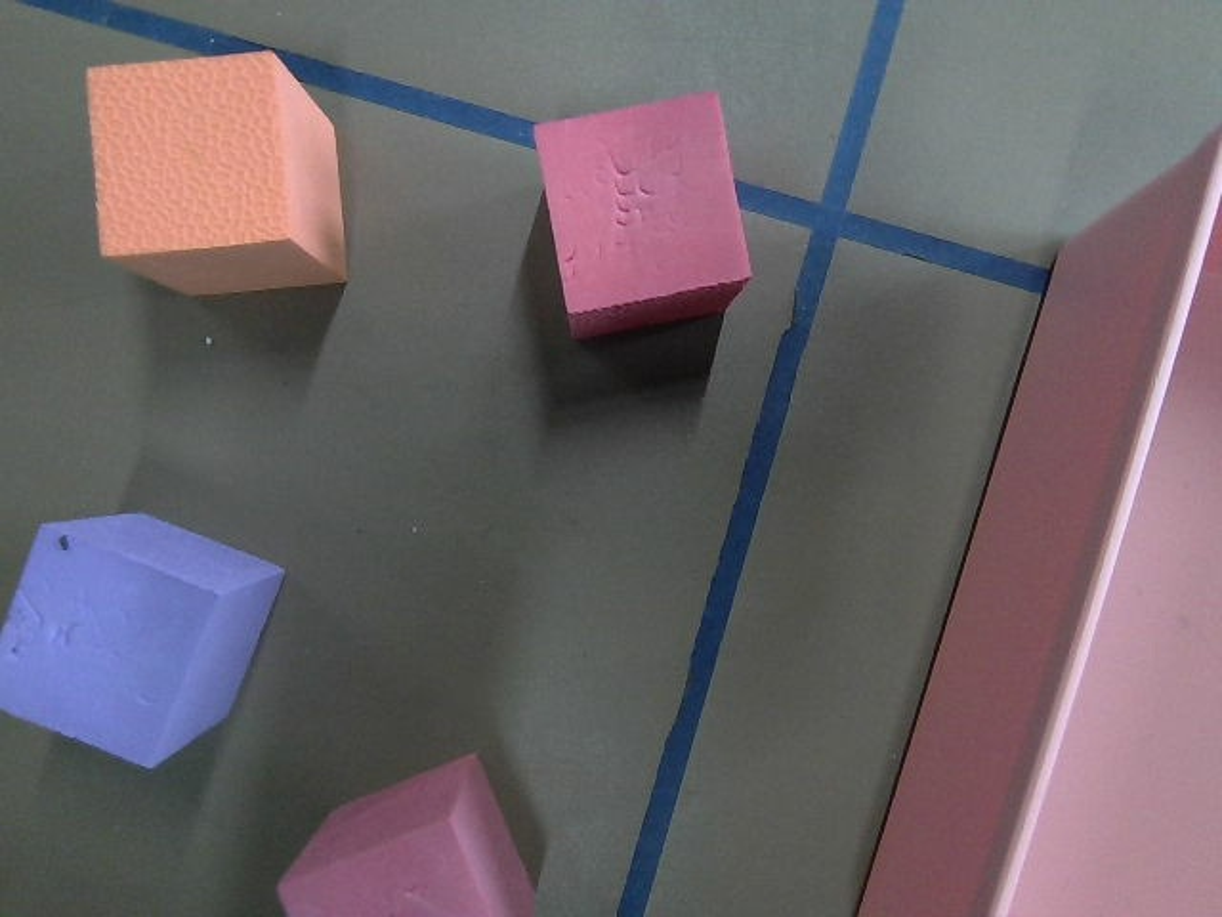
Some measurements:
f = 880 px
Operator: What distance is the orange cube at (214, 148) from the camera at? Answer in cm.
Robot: 28 centimetres
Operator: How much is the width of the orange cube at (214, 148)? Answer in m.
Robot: 0.08 metres
